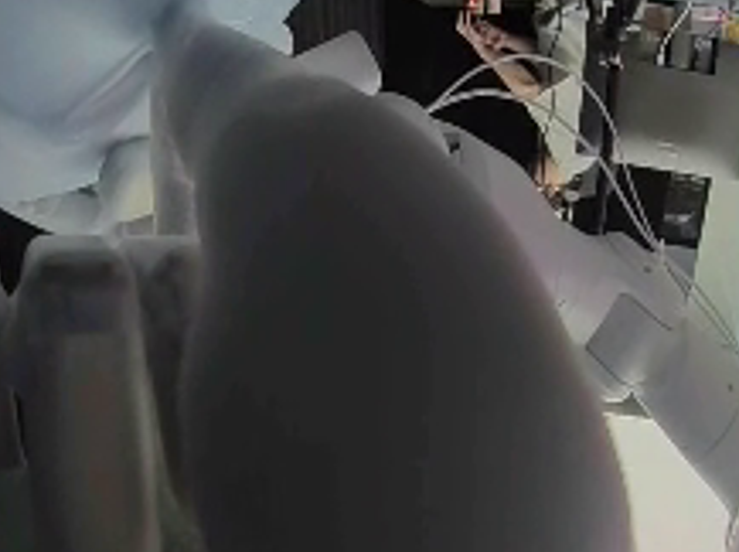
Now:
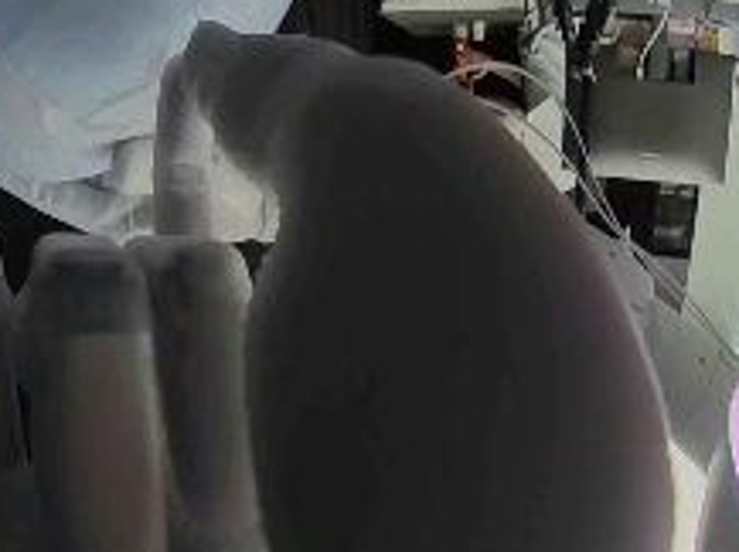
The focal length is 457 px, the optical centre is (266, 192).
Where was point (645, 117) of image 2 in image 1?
[663, 106]
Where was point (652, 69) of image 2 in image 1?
[673, 57]
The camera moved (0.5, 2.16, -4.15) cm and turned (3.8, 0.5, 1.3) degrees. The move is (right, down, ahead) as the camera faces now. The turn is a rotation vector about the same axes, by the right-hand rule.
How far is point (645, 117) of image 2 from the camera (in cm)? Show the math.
In image 1: (663, 106)
Lens distortion: too large to triangulate
Depth by eye ≈ 104.9 cm
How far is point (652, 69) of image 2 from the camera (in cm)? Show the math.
In image 1: (673, 57)
Lens distortion: too large to triangulate
Depth by eye ≈ 104.5 cm
